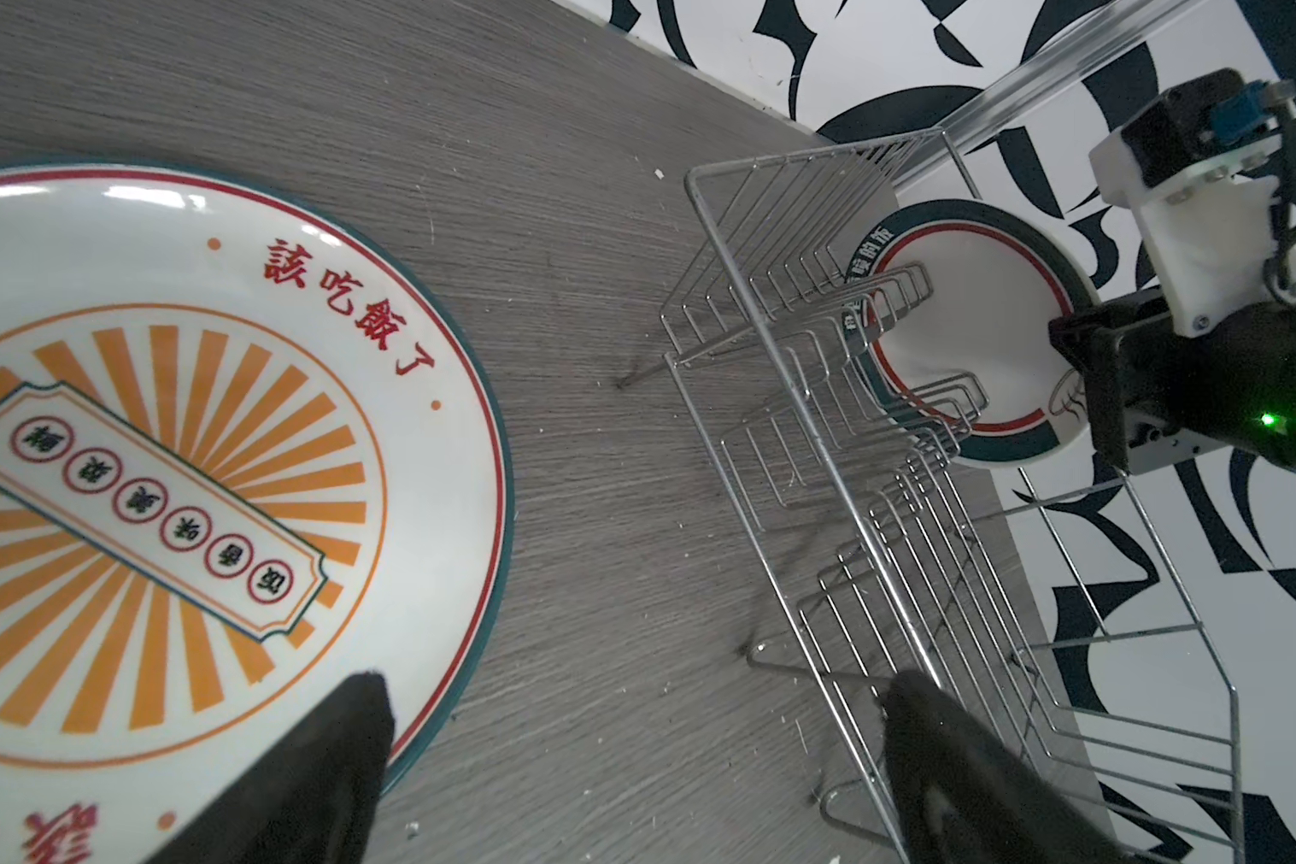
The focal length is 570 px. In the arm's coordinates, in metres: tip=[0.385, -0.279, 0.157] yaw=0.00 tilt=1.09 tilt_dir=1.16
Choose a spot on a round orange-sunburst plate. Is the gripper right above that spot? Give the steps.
Round orange-sunburst plate: at (99, 468)
Where the gripper would land: (370, 709)
Gap right in the image ≈ -0.090 m
Gap up in the image ≈ 0.060 m
Image right, in the arm's axes = (cos(yaw), sin(yaw)) = (cos(0.00), sin(0.00)) = (1.000, 0.000)
Image up, in the arm's axes = (-sin(yaw), cos(yaw)) = (0.000, 1.000)
Move = gap right × image right + gap up × image up = -0.090 × (1.000, 0.000) + 0.060 × (0.000, 1.000) = (-0.090, 0.060) m
Target = tip + move = (0.385, -0.279) + (-0.090, 0.060) = (0.295, -0.219) m
Distance to move = √((-0.090)² + 0.060²) = 0.108 m
Lined up (within 0.02 m)? 0.108 ≥ 0.02, so no
